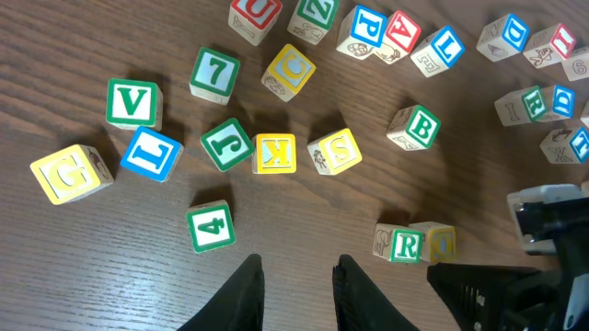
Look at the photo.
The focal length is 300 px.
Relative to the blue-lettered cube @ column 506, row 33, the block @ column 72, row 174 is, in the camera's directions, 13.9 in left, 5.4 in down and 4.1 in back.
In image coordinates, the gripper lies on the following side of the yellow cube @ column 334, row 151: left.
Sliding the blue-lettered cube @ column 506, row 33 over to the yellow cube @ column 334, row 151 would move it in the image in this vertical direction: down.
